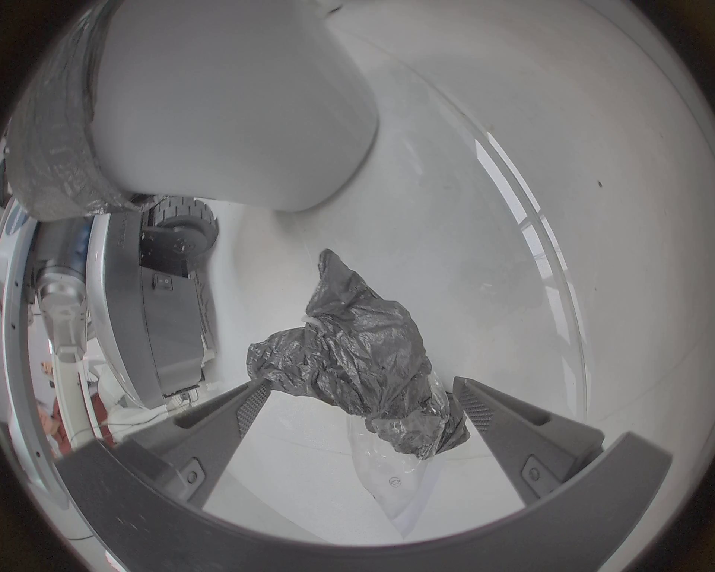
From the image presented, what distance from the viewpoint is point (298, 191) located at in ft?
0.526

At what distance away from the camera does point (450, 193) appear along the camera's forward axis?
0.450 feet

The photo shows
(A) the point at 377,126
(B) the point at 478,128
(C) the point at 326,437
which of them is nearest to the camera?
(B) the point at 478,128

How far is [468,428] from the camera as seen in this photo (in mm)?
137

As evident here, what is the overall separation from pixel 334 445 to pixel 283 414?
0.348 feet

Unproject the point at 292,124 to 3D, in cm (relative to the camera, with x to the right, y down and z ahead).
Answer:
(-4.2, -10.3, 9.6)

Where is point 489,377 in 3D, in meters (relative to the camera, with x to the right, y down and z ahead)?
(0.106, 0.073, 0.128)

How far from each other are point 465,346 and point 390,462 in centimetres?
16.9

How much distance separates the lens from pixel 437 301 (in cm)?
14.9

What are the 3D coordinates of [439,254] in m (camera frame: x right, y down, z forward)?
(0.065, -0.025, 0.146)

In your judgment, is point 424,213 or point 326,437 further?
point 326,437

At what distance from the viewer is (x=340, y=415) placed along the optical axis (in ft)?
0.675

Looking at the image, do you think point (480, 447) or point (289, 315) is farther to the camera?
point (289, 315)

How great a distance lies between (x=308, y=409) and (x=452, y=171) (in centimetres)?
31.6

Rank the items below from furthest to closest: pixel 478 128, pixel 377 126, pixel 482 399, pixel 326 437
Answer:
1. pixel 326 437
2. pixel 377 126
3. pixel 478 128
4. pixel 482 399

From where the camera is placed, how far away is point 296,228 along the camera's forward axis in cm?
22.1

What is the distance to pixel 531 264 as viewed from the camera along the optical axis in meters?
0.110

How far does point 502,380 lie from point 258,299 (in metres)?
0.308

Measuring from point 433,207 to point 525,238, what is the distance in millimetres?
76

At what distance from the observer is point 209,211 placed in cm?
31.8

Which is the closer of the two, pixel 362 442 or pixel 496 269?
pixel 496 269

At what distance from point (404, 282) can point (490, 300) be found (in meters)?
0.070

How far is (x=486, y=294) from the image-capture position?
0.424 feet
